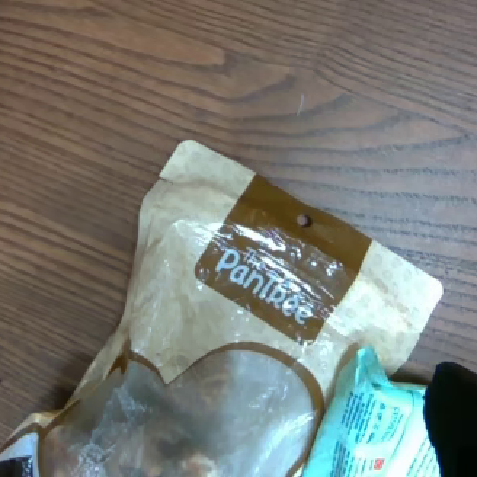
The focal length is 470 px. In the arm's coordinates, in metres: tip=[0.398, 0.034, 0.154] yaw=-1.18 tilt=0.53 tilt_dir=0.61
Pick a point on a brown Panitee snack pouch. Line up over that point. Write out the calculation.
Brown Panitee snack pouch: at (269, 290)
Where the gripper would land: (229, 302)
Gap right in the picture ≈ 0.020 m
Gap up in the picture ≈ 0.006 m
Picture right, in the arm's axes = (cos(yaw), sin(yaw)) = (cos(-1.18), sin(-1.18)) = (0.381, -0.925)
Picture up, in the arm's axes = (-sin(yaw), cos(yaw)) = (0.925, 0.381)
Move = gap right × picture right + gap up × picture up = 0.020 × (0.381, -0.925) + 0.006 × (0.925, 0.381) = (0.013, -0.016) m
New position = tip + move = (0.398, 0.034) + (0.013, -0.016) = (0.411, 0.018) m
Length of the move = √(0.013² + (-0.016)²) = 0.021 m
Lined up before the move (within 0.02 m)? 0.021 ≥ 0.02, so no
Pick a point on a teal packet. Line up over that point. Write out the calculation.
Teal packet: at (373, 442)
Where the gripper would land: (229, 302)
Gap right in the picture ≈ 0.066 m
Gap up in the picture ≈ -0.061 m
Picture right, in the arm's axes = (cos(yaw), sin(yaw)) = (cos(-1.18), sin(-1.18)) = (0.381, -0.925)
Picture up, in the arm's axes = (-sin(yaw), cos(yaw)) = (0.925, 0.381)
Move = gap right × picture right + gap up × picture up = 0.066 × (0.381, -0.925) + (-0.061) × (0.925, 0.381) = (-0.031, -0.084) m
New position = tip + move = (0.398, 0.034) + (-0.031, -0.084) = (0.367, -0.050) m
Length of the move = √((-0.031)² + (-0.084)²) = 0.090 m
Lined up before the move (within 0.02 m)? 0.090 ≥ 0.02, so no
